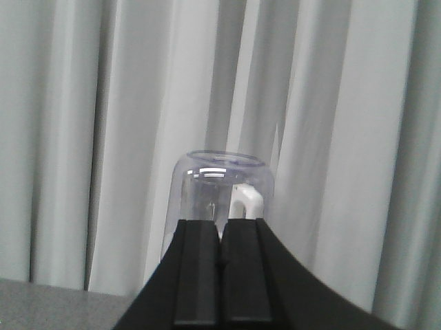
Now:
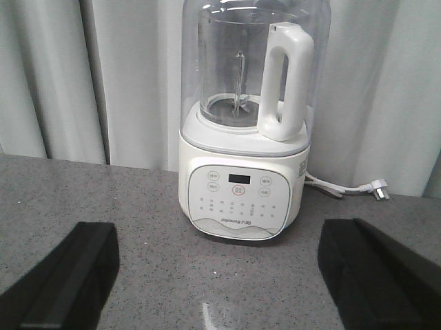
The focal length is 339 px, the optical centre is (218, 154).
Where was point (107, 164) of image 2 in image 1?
[85, 290]
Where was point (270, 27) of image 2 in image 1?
[233, 187]
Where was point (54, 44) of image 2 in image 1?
[65, 184]
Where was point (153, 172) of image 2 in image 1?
[128, 299]
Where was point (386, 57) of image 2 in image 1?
[321, 211]
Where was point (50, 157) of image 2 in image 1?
[32, 279]
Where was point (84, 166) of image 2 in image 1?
[63, 291]
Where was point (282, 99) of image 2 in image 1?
hidden
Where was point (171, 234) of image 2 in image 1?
out of view
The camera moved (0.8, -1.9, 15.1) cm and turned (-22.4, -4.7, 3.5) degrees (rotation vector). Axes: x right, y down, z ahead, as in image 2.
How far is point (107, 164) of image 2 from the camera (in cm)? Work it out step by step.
Same point in image 1: (85, 290)
Lens distortion: small
Without the rotation = (85, 290) rotated by (22.4, 4.7, -3.5) degrees = (129, 155)
Parallax in x = 129 - 107 = 22 px
Pixels from centre = 129 - 218 = -89 px
Depth = (focal length × move right - pixels from centre × move ahead) / parallax = (339 × 0.8 - (-89) × 15.1) / 22 = (271.2 - (-1343.9)) / 22 = 1615.1 / 22 = 73.4 cm
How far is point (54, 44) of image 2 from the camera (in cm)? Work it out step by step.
Same point in image 1: (65, 184)
Lens distortion: small
Without the rotation = (65, 184) rotated by (22.4, 4.7, -3.5) degrees = (91, 58)
Parallax in x = 91 - 54 = 37 px
Pixels from centre = 91 - 218 = -127 px
Depth = (focal length × move right - pixels from centre × move ahead) / parallax = (339 × 0.8 - (-127) × 15.1) / 37 = (271.2 - (-1917.7)) / 37 = 2188.9 / 37 = 59.2 cm
